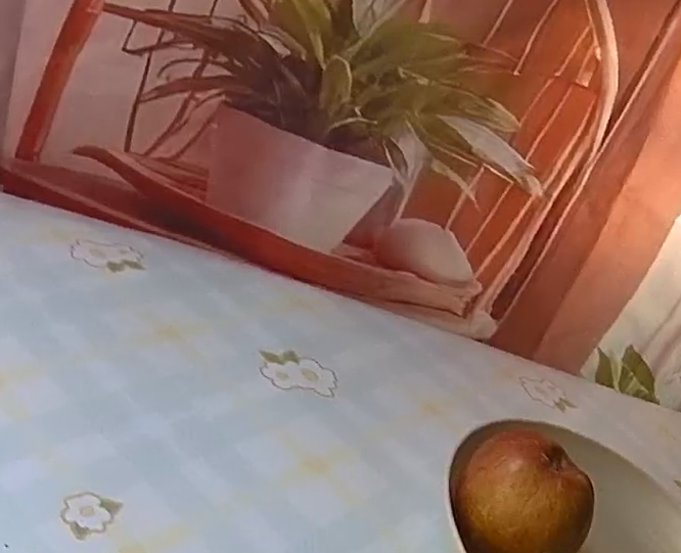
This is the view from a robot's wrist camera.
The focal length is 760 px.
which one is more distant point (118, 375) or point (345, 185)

point (345, 185)

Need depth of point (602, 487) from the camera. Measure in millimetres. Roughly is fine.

415 millimetres

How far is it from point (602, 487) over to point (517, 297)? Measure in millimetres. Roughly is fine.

264 millimetres

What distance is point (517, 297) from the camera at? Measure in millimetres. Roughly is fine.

659 millimetres

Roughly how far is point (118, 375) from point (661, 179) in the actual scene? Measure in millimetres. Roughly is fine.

483 millimetres

